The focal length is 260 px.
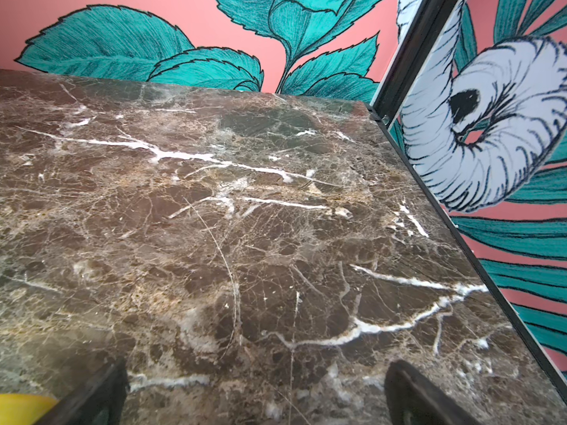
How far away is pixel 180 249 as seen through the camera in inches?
7.68

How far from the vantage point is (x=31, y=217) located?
7.12 inches

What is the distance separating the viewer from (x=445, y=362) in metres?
0.19

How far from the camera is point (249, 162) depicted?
0.28 metres

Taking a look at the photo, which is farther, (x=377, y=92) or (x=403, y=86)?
(x=377, y=92)

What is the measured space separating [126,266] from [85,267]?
0.089 ft

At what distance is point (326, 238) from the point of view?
0.24 meters

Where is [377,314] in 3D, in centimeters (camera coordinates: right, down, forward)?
(6.9, 7.2, 20.1)

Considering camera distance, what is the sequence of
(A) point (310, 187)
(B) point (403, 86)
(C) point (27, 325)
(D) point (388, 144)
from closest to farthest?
1. (C) point (27, 325)
2. (A) point (310, 187)
3. (D) point (388, 144)
4. (B) point (403, 86)

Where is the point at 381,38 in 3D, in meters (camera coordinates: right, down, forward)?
(0.140, -0.237, 0.413)

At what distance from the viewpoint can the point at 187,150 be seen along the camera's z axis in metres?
0.27

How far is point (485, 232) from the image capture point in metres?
0.33

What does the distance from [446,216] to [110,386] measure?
31.7 cm

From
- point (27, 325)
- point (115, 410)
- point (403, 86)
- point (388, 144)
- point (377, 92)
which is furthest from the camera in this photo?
point (377, 92)

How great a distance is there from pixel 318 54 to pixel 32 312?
0.44 metres

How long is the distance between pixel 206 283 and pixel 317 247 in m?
0.10

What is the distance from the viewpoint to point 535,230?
285 millimetres

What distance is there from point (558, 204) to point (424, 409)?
0.962 feet

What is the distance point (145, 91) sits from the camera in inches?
12.86

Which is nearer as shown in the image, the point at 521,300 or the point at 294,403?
the point at 294,403

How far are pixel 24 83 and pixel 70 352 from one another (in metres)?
0.32

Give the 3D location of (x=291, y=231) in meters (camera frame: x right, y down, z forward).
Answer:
(0.006, 0.016, 0.234)
